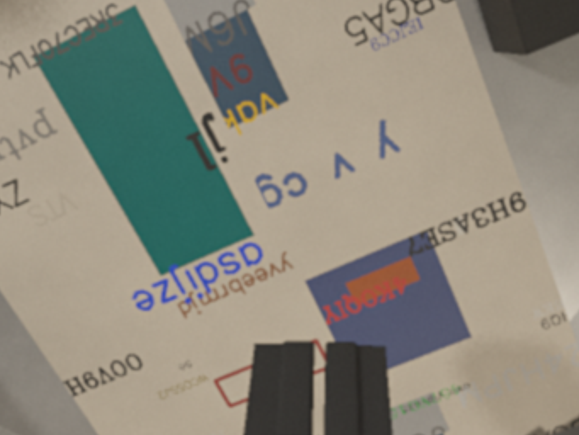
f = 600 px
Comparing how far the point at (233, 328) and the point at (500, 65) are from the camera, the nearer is the point at (500, 65).
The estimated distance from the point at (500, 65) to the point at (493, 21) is 2.1 cm.
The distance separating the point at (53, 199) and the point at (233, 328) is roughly 8.8 cm.
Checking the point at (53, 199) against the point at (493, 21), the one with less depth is the point at (493, 21).
